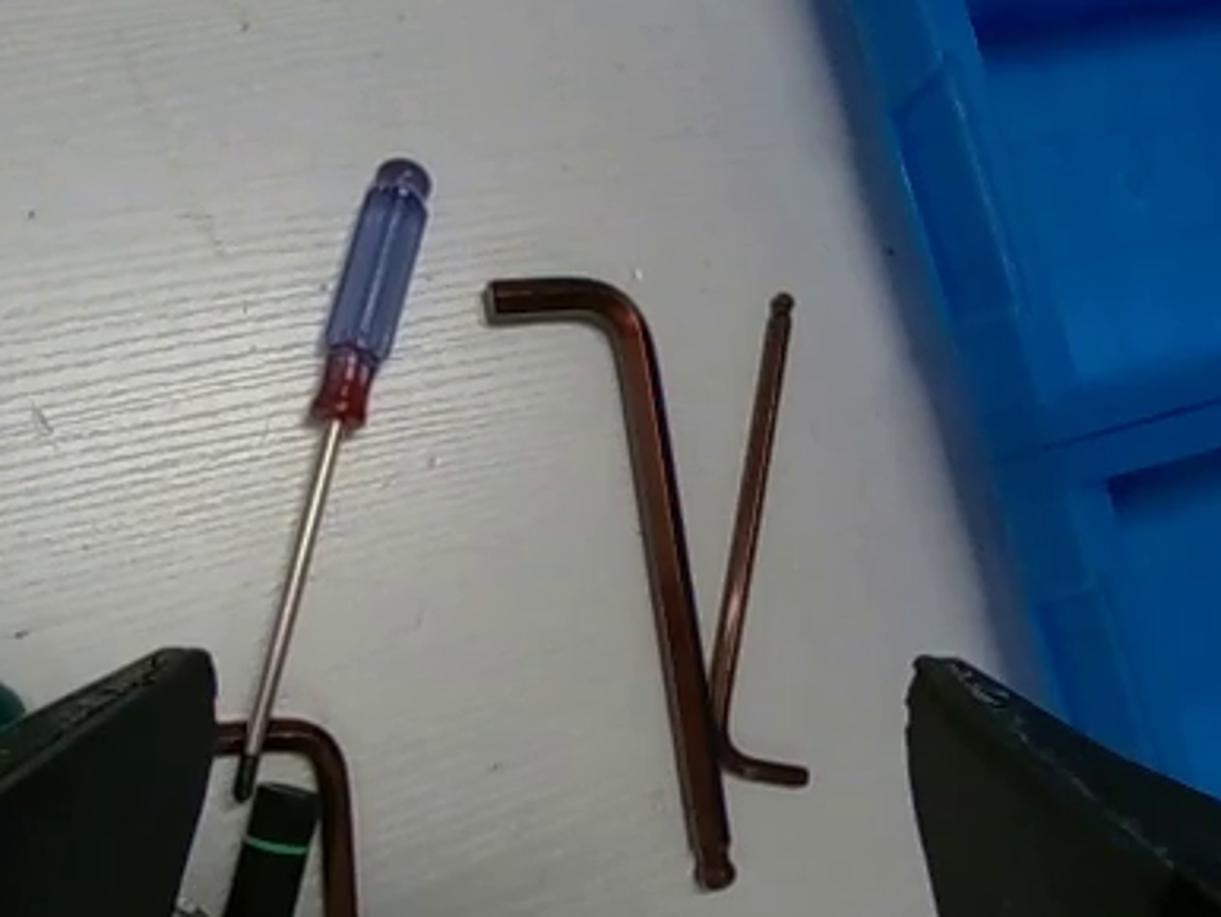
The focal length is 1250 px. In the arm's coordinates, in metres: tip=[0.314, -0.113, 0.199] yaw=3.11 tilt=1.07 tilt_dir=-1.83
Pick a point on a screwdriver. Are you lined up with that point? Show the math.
Screwdriver: pixel (381, 260)
Where the gripper would land if lowered vertically: (313, 703)
Gap right in the image ~ 0.011 m
Gap up in the image ~ 0.116 m
Image right, in the arm's axes = (cos(yaw), sin(yaw)) = (cos(3.11), sin(3.11)) = (-1.000, 0.032)
Image up, in the arm's axes = (-sin(yaw), cos(yaw)) = (-0.032, -1.000)
Move = gap right * image right + gap up * image up = 0.011 * (-1.000, 0.032) + 0.116 * (-0.032, -1.000) = (-0.015, -0.116) m
Target = tip + move = (0.314, -0.113) + (-0.015, -0.116) = (0.299, -0.229) m
Length of the move = sqrt((-0.015)**2 + (-0.116)**2) = 0.117 m
Lined up (within 0.02 m)? 0.117 >= 0.02, so no
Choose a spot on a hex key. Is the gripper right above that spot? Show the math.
Hex key: pixel (514, 301)
Where the gripper would land if lowered vertically: (313, 703)
Gap right in the image ~ 0.050 m
Gap up in the image ~ 0.111 m
Image right, in the arm's axes = (cos(yaw), sin(yaw)) = (cos(3.11), sin(3.11)) = (-1.000, 0.032)
Image up, in the arm's axes = (-sin(yaw), cos(yaw)) = (-0.032, -1.000)
Move = gap right * image right + gap up * image up = 0.050 * (-1.000, 0.032) + 0.111 * (-0.032, -1.000) = (-0.054, -0.109) m
Target = tip + move = (0.314, -0.113) + (-0.054, -0.109) = (0.260, -0.222) m
Length of the move = sqrt((-0.054)**2 + (-0.109)**2) = 0.122 m
Lined up (within 0.02 m)? 0.122 >= 0.02, so no
